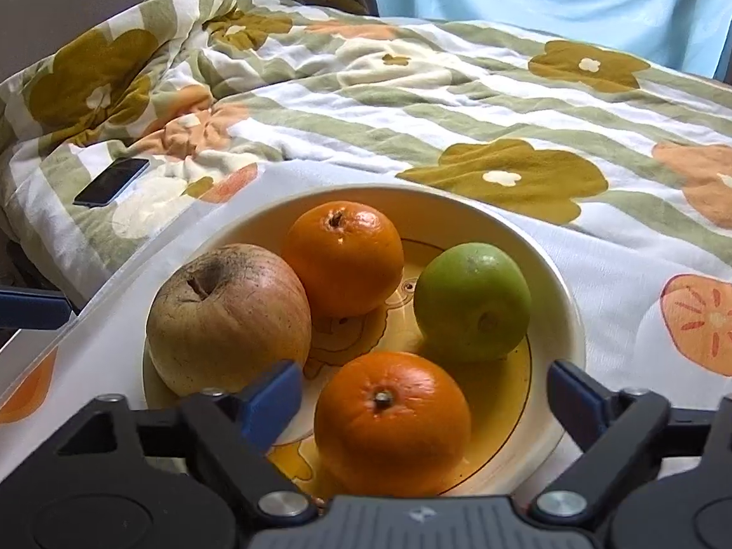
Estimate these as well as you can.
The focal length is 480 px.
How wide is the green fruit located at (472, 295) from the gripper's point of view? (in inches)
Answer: The span of the green fruit located at (472, 295) from edge to edge is 2.0 in.
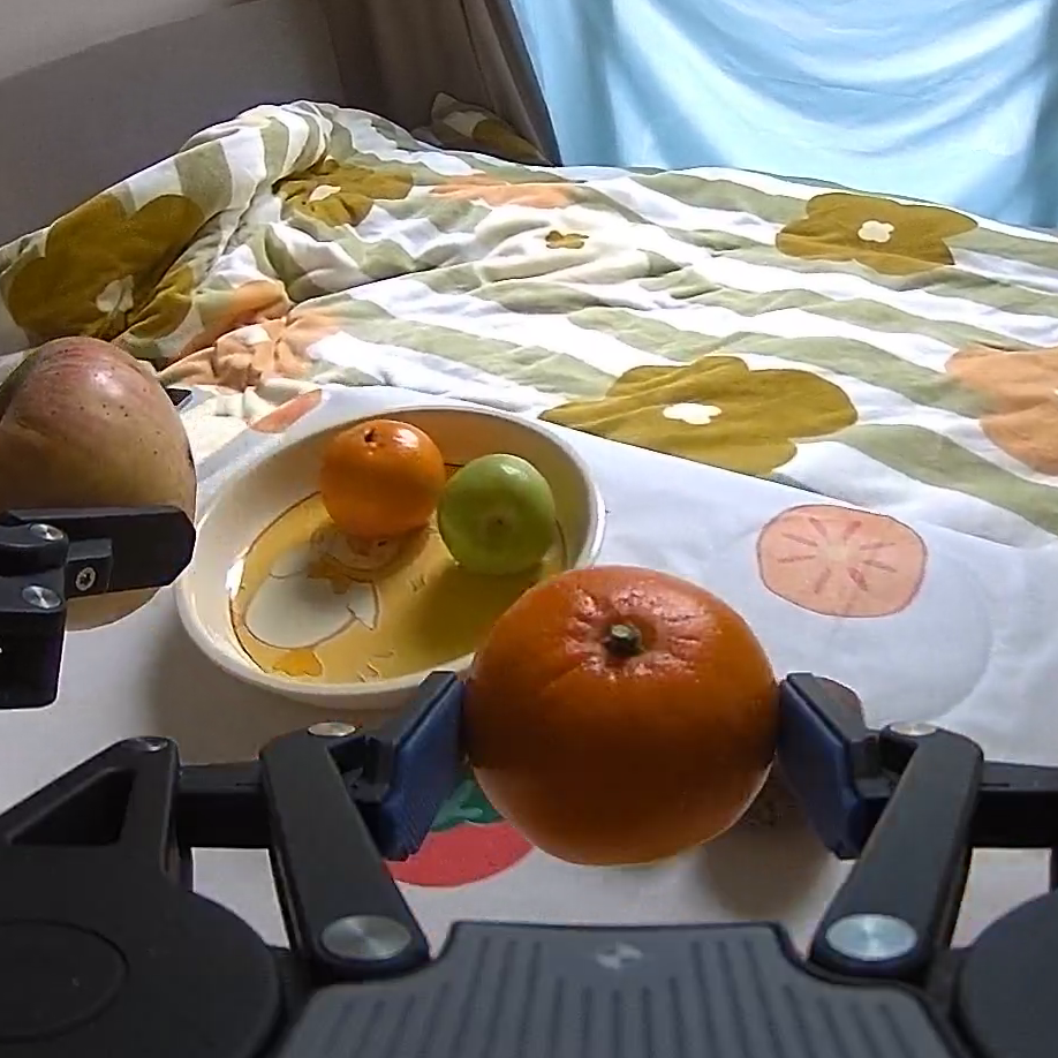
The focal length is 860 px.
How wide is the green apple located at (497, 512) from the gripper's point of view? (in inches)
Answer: The span of the green apple located at (497, 512) from edge to edge is 2.0 in.
